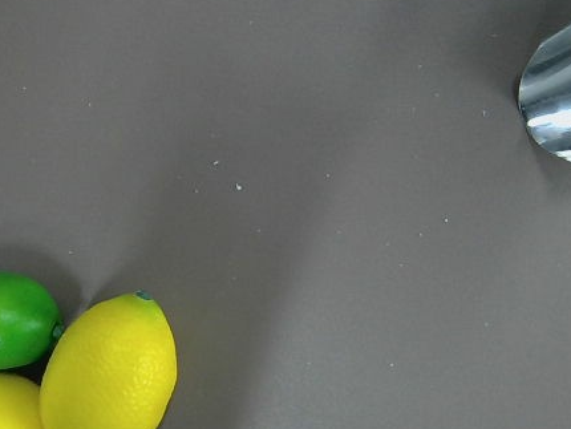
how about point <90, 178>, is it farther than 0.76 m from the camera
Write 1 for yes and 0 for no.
0

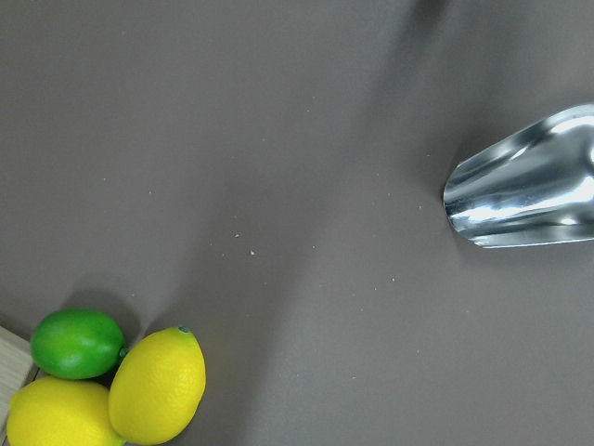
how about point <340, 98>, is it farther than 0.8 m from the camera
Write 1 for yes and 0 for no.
0

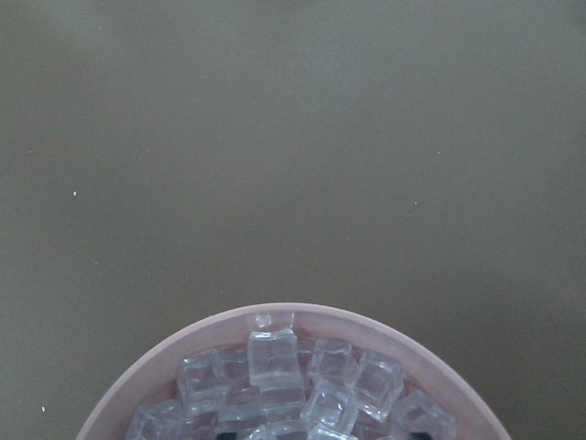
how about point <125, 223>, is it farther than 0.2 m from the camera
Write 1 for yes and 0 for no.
1

